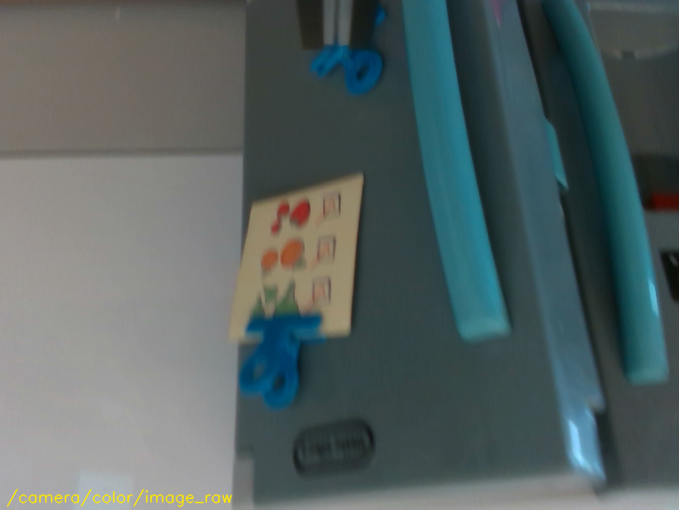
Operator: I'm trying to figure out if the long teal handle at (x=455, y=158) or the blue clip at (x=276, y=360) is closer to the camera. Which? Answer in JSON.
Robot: {"result": "long teal handle"}
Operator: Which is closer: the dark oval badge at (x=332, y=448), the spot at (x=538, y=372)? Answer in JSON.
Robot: {"result": "spot at (x=538, y=372)"}
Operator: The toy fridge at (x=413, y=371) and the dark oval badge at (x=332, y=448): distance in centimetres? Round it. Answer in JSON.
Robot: {"result_cm": 5}
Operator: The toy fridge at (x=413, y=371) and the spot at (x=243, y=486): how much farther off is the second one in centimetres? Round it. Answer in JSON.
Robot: {"result_cm": 5}
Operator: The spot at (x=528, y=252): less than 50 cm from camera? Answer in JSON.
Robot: {"result": true}
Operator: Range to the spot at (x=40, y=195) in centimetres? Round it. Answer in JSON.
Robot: {"result_cm": 65}
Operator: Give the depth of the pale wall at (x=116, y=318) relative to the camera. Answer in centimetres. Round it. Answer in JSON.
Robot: {"result_cm": 60}
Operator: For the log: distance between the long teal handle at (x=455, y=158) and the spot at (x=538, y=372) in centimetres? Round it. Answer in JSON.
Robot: {"result_cm": 8}
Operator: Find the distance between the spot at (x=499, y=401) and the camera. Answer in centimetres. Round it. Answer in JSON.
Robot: {"result_cm": 23}
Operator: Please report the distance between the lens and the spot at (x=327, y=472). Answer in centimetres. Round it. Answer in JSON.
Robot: {"result_cm": 27}
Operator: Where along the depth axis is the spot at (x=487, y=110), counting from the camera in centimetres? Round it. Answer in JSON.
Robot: {"result_cm": 26}
